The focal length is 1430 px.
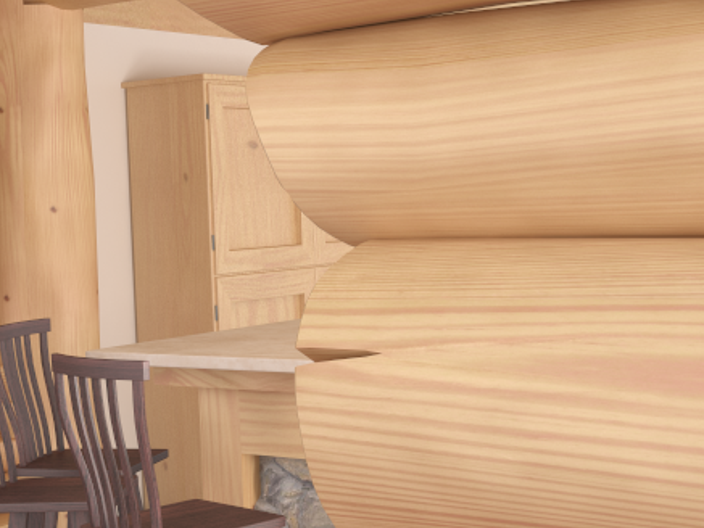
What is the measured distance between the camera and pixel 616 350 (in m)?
1.74

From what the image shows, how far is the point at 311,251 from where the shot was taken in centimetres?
832

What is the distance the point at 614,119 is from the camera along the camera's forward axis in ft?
5.98

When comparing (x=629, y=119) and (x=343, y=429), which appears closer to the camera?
(x=629, y=119)

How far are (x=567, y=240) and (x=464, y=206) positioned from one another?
0.15 metres

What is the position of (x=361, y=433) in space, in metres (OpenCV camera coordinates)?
(0.01, 0.23, 1.94)

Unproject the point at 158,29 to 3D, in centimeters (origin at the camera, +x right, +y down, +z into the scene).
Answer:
(-111, -134, 814)

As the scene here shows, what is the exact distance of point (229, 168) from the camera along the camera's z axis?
7.78m

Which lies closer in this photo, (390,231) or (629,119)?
(629,119)

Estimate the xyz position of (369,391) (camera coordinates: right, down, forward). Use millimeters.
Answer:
(23, 171, 1913)

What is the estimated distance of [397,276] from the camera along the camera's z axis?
6.52ft

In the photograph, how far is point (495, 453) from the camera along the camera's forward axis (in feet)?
5.97

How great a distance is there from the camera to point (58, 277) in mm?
7269

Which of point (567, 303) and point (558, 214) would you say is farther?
point (558, 214)

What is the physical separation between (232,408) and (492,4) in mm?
2455

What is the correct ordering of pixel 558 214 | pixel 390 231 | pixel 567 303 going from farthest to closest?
1. pixel 390 231
2. pixel 558 214
3. pixel 567 303

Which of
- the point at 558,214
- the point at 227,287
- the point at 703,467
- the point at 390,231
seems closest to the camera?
the point at 703,467

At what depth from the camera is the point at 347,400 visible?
194cm

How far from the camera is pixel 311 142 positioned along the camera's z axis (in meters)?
2.10

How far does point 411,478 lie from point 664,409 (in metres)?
0.38

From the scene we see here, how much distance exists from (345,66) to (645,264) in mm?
566

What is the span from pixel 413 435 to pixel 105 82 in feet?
20.3
